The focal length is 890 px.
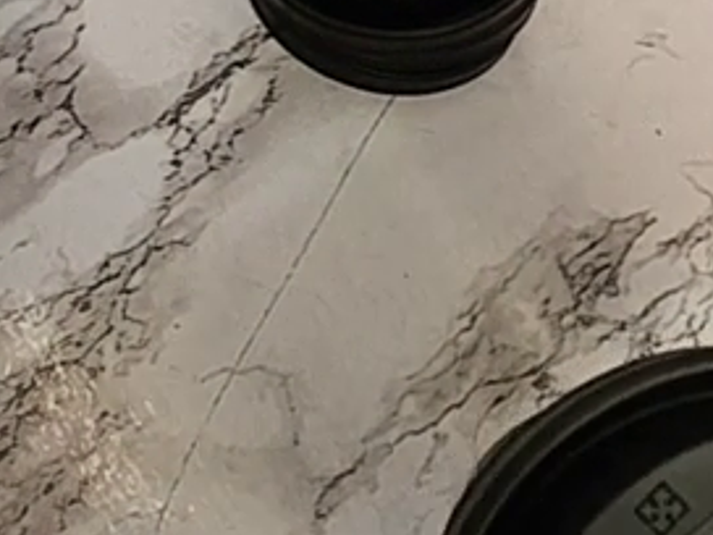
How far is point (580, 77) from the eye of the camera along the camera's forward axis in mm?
272

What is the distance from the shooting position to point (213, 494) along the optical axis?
20.8 cm

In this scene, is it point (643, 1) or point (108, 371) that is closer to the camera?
point (108, 371)

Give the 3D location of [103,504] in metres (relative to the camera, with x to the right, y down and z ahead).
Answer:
(-0.062, 0.054, 0.201)

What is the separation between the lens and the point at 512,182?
25.3 cm

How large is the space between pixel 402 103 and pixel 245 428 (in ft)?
0.336

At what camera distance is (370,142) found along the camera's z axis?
247 millimetres

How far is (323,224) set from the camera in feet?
0.775

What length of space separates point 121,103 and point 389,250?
84mm

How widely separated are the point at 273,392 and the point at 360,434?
0.079 ft

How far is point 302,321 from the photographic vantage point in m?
0.226

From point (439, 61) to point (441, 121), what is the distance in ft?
0.067

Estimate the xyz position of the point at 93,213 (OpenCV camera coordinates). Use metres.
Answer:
(-0.068, -0.014, 0.223)

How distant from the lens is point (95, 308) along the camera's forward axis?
216mm

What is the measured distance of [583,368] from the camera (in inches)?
9.44

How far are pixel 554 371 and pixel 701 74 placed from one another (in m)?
0.125

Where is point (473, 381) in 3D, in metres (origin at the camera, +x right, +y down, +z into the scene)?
(0.031, 0.030, 0.231)

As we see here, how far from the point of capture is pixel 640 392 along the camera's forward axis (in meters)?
0.109

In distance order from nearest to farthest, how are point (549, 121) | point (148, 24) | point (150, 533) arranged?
1. point (150, 533)
2. point (148, 24)
3. point (549, 121)

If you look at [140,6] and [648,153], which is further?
[648,153]

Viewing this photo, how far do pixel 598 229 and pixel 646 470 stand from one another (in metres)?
0.163

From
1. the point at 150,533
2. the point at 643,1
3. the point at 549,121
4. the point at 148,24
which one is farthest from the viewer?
the point at 643,1
